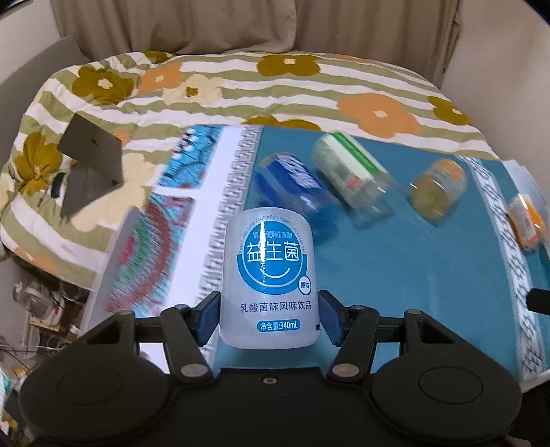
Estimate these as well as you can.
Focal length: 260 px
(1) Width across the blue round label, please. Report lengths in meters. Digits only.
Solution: 0.035
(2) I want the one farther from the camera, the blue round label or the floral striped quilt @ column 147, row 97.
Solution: floral striped quilt
